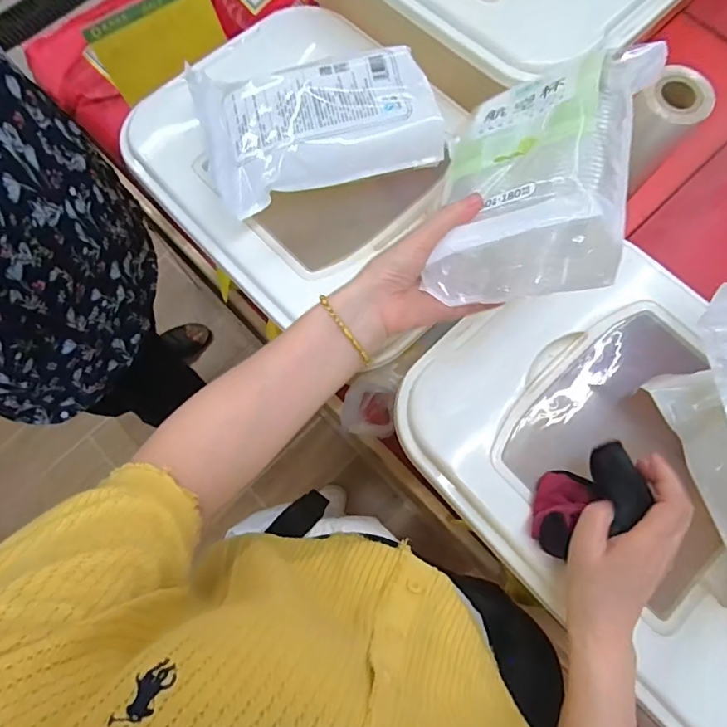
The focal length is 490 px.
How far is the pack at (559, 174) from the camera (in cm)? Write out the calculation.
Edges: (665, 44), (425, 290)
Actual size ≈ 27.6 cm
Size in pixels = √((665 − 425)² + (290 − 44)²) = 344 px
Distance from the camera = focal length × actual size ÷ size in pixels = 490 × 27.6 ÷ 344 = 39.3 cm
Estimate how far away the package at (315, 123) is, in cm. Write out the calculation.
Edges: (206, 148), (431, 89)
Actual size ≈ 24.7 cm
Size in pixels = √((431 − 206)² + (148 − 89)²) = 233 px
Distance from the camera = focal length × actual size ÷ size in pixels = 490 × 24.7 ÷ 233 = 51.9 cm
